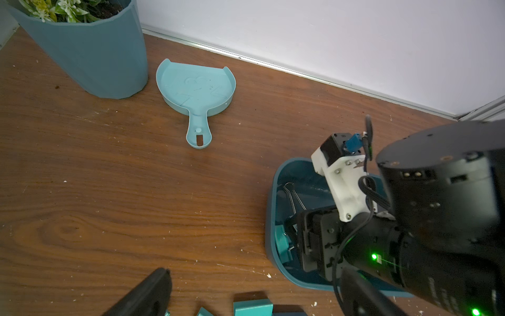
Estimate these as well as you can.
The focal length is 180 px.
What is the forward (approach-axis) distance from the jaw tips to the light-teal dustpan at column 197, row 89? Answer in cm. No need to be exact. 30 cm.
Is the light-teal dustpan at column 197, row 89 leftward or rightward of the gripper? Left.
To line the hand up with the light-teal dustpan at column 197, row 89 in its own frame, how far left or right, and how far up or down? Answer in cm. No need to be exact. Left by 11 cm, up by 6 cm.
